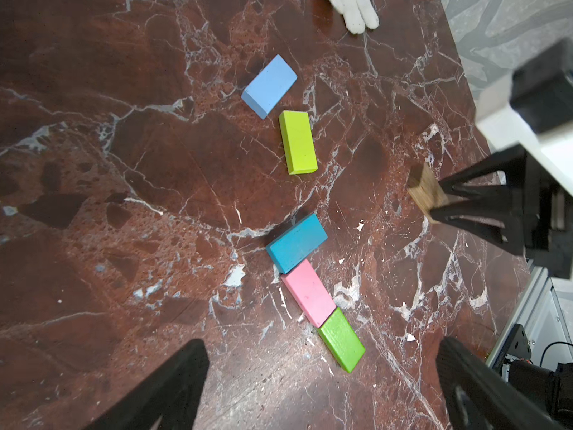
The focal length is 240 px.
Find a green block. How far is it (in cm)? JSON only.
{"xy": [339, 336], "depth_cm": 25.2}
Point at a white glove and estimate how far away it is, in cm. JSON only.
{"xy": [365, 20], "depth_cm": 34.9}
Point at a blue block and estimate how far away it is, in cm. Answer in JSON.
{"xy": [274, 79], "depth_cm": 25.0}
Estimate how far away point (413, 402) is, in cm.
31.5
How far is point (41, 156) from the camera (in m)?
0.17
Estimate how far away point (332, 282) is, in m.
0.27
